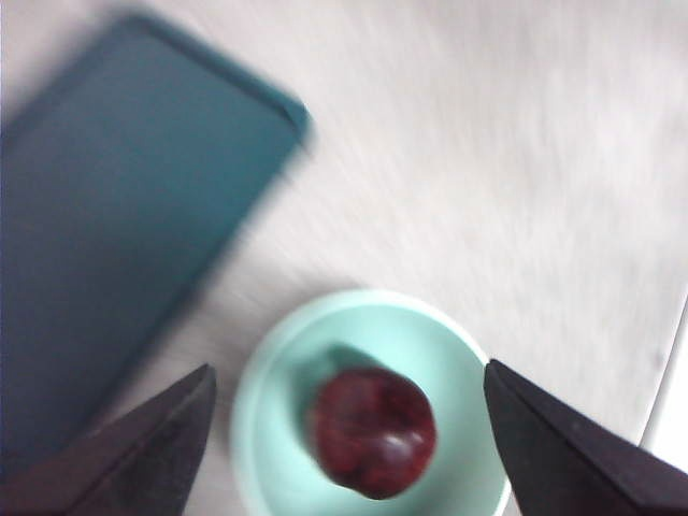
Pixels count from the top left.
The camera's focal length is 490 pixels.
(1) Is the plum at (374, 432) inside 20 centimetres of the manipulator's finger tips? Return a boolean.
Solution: True
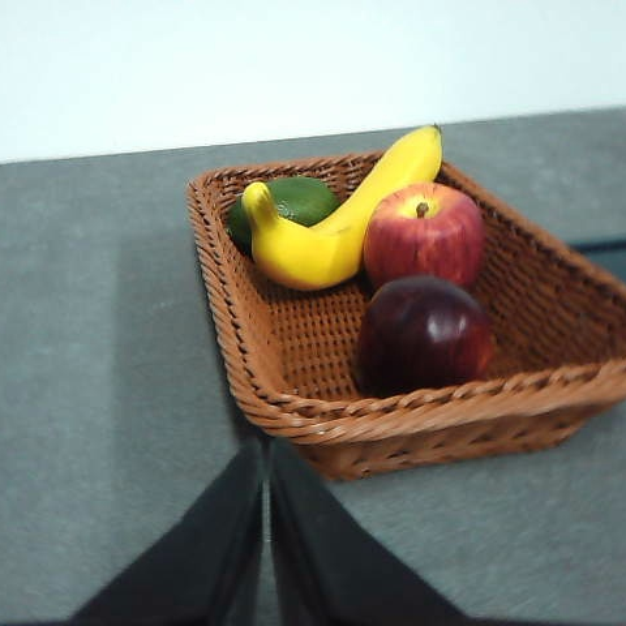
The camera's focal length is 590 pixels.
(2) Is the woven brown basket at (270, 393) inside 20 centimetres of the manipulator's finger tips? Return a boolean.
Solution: True
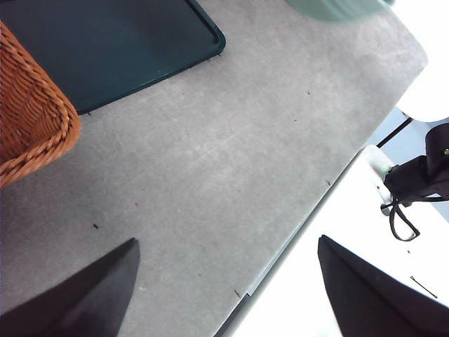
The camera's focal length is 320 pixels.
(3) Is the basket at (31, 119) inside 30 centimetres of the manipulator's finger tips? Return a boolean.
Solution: True
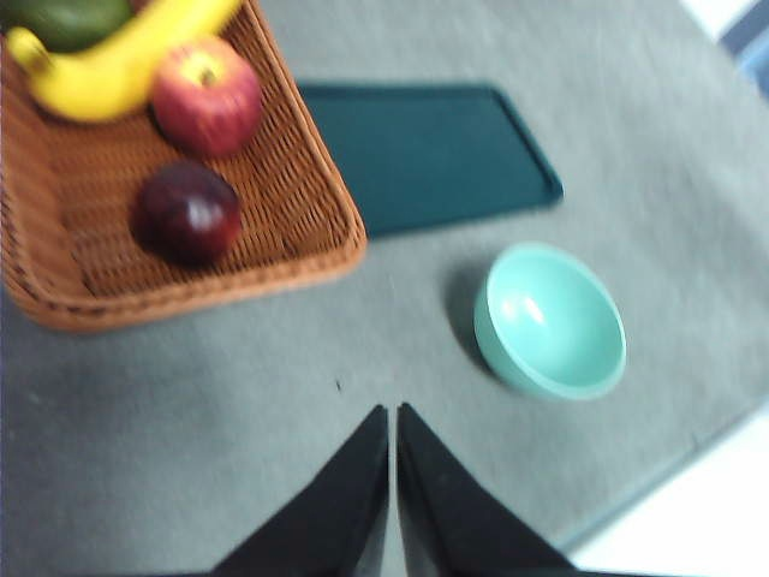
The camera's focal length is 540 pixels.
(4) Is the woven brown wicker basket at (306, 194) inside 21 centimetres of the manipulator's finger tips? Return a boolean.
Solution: False
